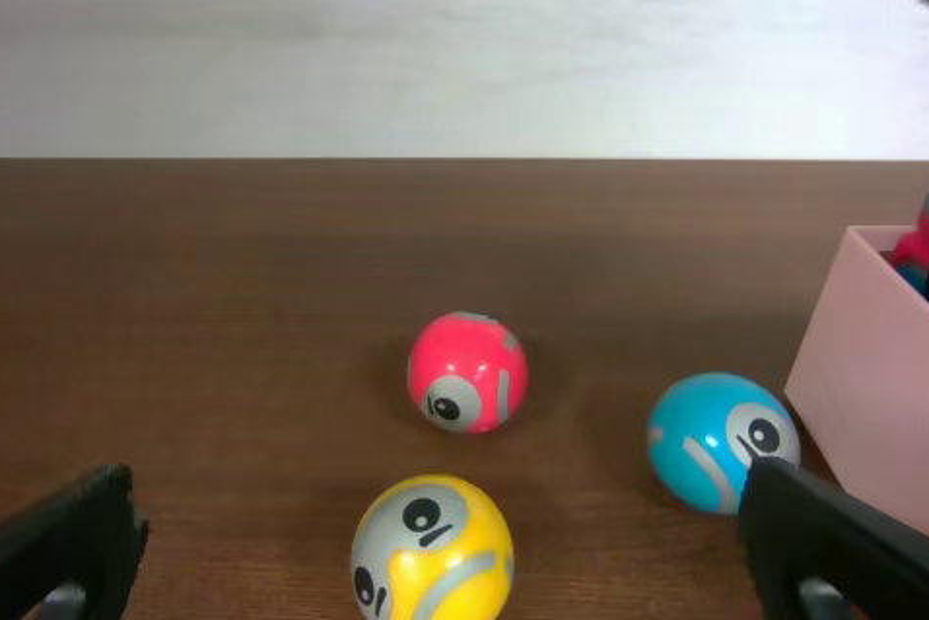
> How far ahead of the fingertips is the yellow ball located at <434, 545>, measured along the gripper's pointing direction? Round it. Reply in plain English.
The approach-axis offset between the TCP and the yellow ball located at <434, 545> is 3 inches.
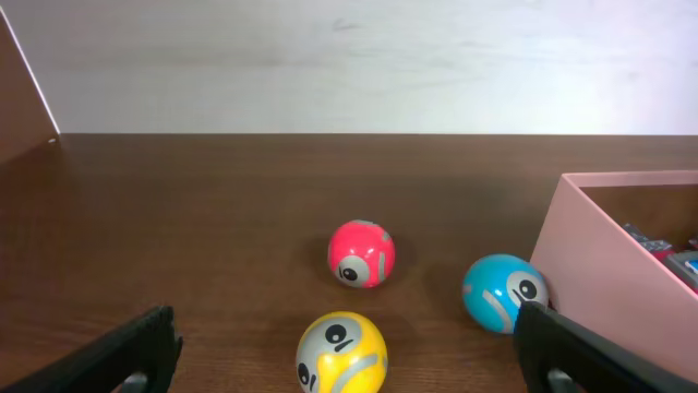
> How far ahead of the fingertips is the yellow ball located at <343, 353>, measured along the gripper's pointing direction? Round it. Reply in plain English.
The approach-axis offset between the TCP and the yellow ball located at <343, 353> is 3 inches.
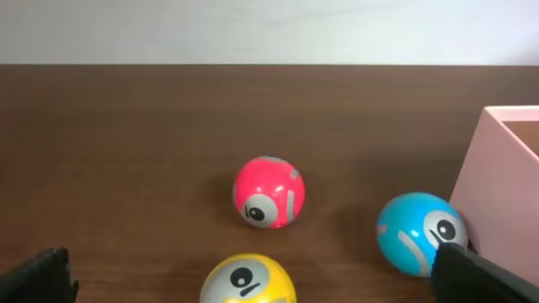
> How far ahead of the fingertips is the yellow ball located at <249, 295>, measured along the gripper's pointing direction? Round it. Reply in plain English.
The approach-axis offset between the TCP and the yellow ball located at <249, 295> is 3 inches.
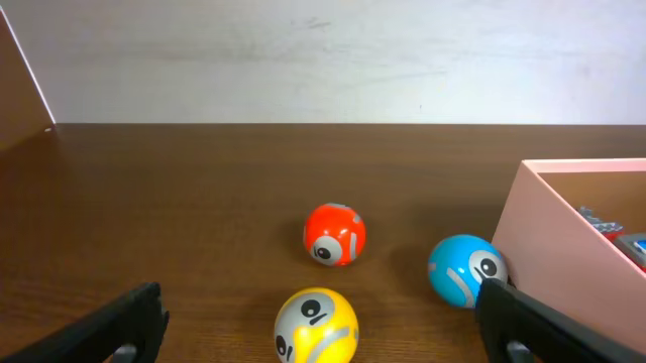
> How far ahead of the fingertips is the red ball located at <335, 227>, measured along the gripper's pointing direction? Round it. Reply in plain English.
The approach-axis offset between the TCP and the red ball located at <335, 227> is 7 inches.
